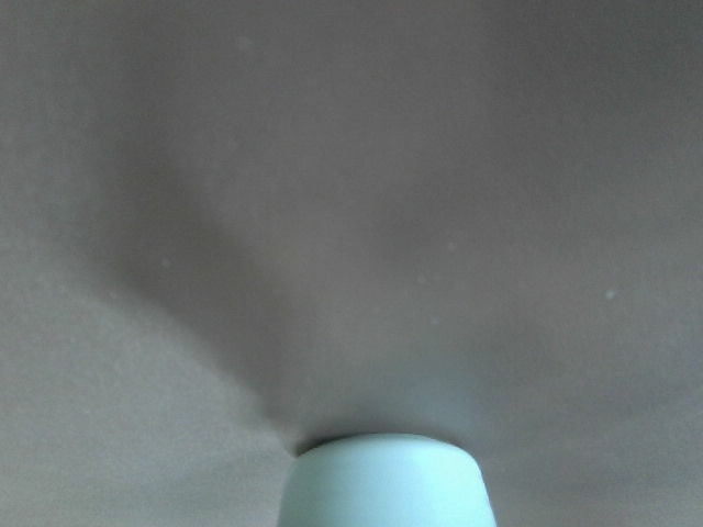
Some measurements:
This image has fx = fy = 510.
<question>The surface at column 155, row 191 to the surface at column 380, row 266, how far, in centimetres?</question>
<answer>3.3 centimeters</answer>
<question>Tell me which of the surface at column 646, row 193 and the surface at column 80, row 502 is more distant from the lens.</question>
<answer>the surface at column 80, row 502</answer>
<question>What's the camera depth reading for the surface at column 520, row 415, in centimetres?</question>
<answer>13.0 centimeters</answer>
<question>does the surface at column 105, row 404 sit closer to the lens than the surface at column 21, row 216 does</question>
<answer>nope</answer>
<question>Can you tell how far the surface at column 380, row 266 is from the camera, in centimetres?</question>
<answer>7.6 centimeters</answer>
